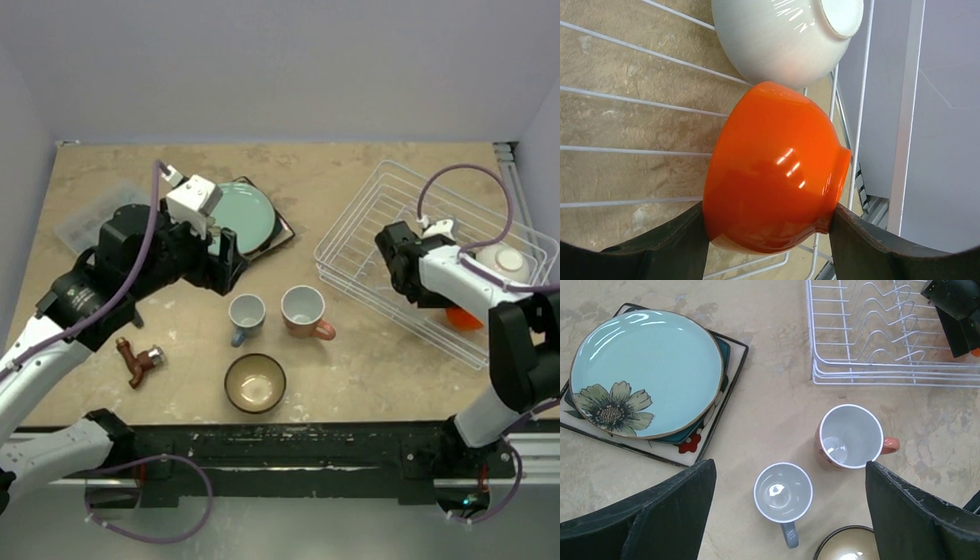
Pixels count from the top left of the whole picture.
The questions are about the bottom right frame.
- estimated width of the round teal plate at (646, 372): 20 centimetres
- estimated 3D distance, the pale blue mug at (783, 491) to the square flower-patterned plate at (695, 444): 14 centimetres
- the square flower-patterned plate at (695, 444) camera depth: 41 centimetres
